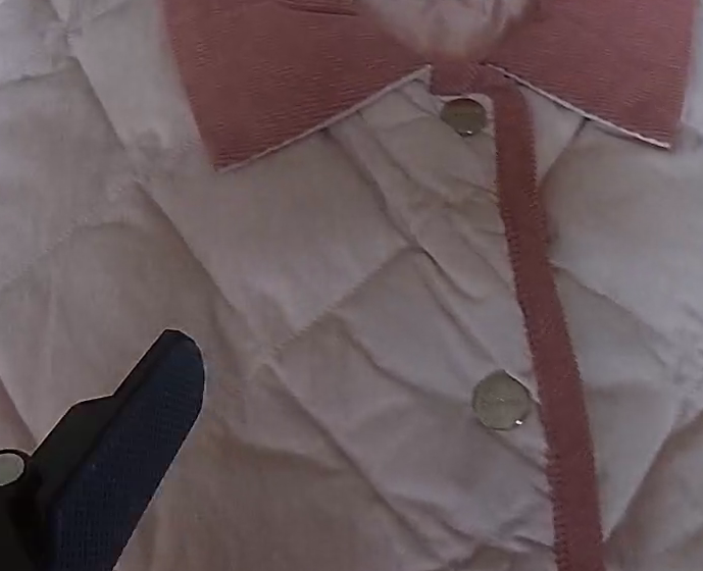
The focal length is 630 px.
Q: What depth does the camera see pixel <341, 145> at (inches)? Tell me briefly.
A: Roughly 7.5 inches from the viewpoint.
Q: Depth estimate for pixel <389, 354>, please. I need it in inches. Answer in a sentence.
A: It's roughly 6.6 inches from the lens.
Q: Which object, pixel <522, 314> or pixel <2, 75>, has more distance to the camera? Answer in a sentence.
A: The farther one is pixel <2, 75>.
